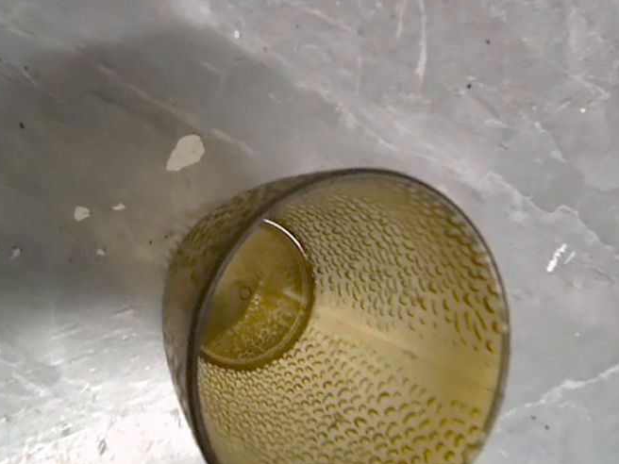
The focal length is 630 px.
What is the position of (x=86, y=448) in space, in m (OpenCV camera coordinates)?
(-0.069, 0.062, 0.185)

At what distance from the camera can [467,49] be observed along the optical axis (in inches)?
9.05

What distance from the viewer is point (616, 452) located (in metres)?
0.275

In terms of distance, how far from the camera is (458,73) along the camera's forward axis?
0.229 metres

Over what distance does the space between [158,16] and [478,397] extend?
0.131 meters

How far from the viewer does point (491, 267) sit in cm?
14.2

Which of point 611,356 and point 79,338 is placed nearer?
point 79,338

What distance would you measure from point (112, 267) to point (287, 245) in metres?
0.055

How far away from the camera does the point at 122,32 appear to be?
18.0cm

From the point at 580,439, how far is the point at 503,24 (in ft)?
0.503

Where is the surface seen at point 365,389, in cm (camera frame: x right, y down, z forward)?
(1.4, 4.0, 17.7)

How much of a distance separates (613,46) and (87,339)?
21.7 cm

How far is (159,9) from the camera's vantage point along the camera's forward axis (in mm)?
184

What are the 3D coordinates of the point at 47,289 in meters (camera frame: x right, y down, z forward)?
(-0.078, 0.016, 0.177)

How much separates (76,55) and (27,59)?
1.4 cm

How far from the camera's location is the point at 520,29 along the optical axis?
0.238 meters

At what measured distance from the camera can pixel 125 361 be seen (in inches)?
7.41

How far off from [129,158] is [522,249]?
5.81 inches

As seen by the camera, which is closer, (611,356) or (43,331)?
(43,331)

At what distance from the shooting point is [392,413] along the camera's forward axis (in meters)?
0.166
